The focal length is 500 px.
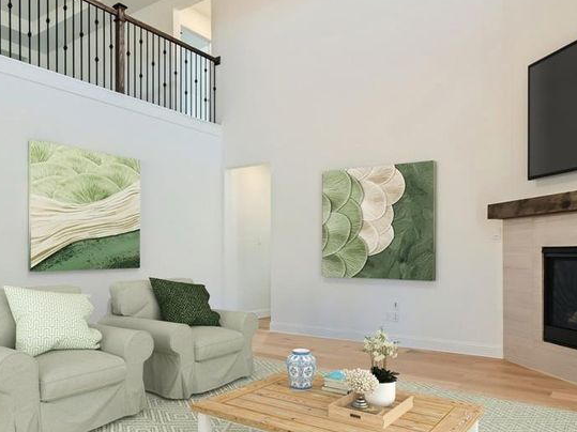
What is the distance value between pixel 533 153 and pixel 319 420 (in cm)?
356

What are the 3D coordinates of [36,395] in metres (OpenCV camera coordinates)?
(-1.28, 0.91, 2.38)

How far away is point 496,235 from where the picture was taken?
4.97m

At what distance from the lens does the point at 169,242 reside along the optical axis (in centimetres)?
608

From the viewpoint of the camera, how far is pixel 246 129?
266 inches

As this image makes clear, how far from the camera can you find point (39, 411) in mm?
2398

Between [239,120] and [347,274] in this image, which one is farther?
[239,120]

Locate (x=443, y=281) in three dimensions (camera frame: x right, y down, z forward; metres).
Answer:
(1.61, 0.69, 5.20)

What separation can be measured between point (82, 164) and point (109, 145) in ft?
1.47

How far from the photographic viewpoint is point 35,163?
4614 millimetres

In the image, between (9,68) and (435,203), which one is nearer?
(9,68)

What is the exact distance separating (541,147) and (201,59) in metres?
4.91

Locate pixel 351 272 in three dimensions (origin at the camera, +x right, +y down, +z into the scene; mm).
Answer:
(720, 654, 5706)

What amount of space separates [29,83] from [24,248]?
1.55m

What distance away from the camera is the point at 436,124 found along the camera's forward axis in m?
5.35

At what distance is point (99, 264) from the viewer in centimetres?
515

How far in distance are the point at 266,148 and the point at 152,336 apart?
12.4 feet

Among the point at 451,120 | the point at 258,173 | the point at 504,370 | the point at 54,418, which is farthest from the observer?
the point at 258,173

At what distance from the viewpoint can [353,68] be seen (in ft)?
19.5

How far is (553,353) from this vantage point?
4.24 meters

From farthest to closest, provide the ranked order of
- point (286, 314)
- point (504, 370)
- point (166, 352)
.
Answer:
point (286, 314) → point (504, 370) → point (166, 352)

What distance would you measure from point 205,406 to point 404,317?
360 cm

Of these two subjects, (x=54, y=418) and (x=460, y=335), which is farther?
(x=460, y=335)
